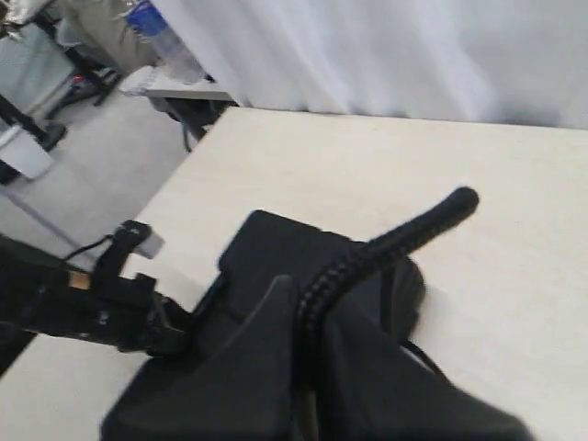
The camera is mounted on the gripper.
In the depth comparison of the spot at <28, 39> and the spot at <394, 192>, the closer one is the spot at <394, 192>.
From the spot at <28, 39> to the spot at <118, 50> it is three hundred thirty centimetres.
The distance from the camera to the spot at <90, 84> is four hundred centimetres.
